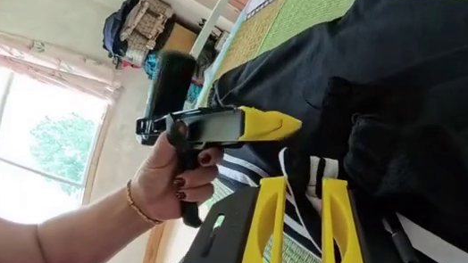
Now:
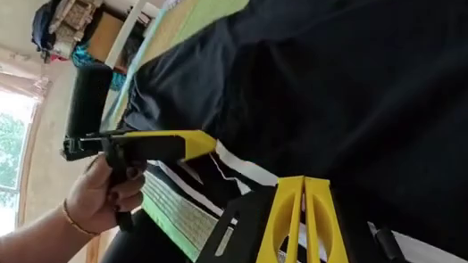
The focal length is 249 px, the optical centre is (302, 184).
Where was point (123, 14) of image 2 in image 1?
[196, 27]
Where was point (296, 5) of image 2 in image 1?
[419, 12]
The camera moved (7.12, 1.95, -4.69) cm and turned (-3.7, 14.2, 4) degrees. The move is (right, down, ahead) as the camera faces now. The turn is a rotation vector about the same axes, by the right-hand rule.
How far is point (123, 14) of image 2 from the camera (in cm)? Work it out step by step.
In image 1: (196, 27)
Lens distortion: too large to triangulate
Depth by eye: about 178.1 cm
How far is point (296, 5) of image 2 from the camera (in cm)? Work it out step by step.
In image 1: (419, 12)
Lens distortion: too large to triangulate
Depth by eye: about 28.8 cm
